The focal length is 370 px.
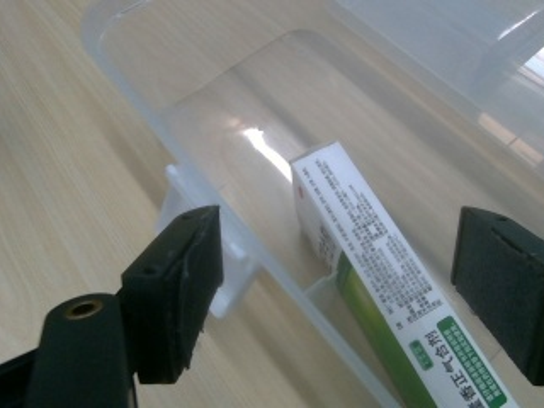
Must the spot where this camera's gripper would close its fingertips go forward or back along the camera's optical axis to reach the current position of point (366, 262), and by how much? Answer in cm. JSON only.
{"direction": "forward", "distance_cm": 4.7}

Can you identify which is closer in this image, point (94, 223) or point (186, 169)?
point (186, 169)

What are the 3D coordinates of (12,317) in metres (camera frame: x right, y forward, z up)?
(-0.179, 0.271, -0.078)

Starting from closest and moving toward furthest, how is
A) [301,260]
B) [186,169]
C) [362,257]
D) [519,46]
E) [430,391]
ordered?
[430,391]
[362,257]
[186,169]
[301,260]
[519,46]

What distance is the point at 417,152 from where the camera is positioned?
285 mm

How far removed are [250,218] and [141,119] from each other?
0.447ft

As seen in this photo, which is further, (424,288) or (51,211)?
(51,211)

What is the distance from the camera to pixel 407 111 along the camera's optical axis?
0.30 m

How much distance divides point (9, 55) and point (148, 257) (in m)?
0.41

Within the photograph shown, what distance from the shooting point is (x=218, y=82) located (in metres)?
0.34

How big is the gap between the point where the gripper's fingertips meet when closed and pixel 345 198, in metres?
0.06

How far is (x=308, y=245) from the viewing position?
10.44 inches

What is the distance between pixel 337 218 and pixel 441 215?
0.441 feet

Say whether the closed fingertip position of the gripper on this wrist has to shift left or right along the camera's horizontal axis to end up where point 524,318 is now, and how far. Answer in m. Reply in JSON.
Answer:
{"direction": "right", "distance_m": 0.032}

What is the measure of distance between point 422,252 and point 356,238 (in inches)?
4.55

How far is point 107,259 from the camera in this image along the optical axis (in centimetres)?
28.0

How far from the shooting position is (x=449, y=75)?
31.2 centimetres

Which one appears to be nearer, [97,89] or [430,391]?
[430,391]

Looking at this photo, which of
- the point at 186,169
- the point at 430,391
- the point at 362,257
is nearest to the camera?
the point at 430,391

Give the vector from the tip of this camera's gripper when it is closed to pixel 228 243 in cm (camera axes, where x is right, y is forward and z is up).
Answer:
(-3.7, 5.6, -1.1)

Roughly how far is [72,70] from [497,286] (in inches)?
15.53

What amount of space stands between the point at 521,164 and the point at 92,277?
0.33m

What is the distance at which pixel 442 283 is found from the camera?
9.61 inches

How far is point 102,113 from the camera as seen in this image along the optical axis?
1.102 feet

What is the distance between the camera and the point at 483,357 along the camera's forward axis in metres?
0.14

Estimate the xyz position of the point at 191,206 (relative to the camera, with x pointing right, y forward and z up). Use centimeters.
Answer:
(-3.8, 17.9, -0.1)

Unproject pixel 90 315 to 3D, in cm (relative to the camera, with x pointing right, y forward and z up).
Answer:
(-3.1, 6.5, -1.9)
